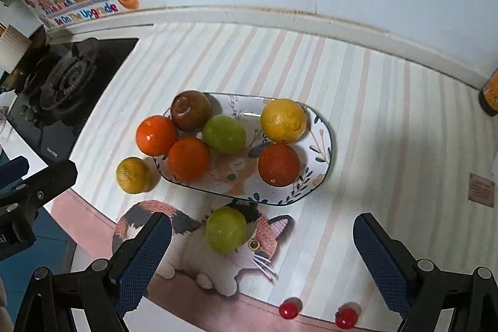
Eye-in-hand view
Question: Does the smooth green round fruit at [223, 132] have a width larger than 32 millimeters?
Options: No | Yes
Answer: Yes

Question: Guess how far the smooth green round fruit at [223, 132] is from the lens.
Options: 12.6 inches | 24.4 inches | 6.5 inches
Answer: 12.6 inches

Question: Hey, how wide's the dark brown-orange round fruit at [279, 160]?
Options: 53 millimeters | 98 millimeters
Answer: 53 millimeters

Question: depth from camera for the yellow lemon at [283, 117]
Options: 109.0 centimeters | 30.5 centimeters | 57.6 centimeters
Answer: 30.5 centimeters

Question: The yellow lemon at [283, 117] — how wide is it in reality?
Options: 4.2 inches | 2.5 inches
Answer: 2.5 inches

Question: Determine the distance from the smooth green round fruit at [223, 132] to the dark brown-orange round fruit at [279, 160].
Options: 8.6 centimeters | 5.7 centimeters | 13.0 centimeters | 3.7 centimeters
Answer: 8.6 centimeters

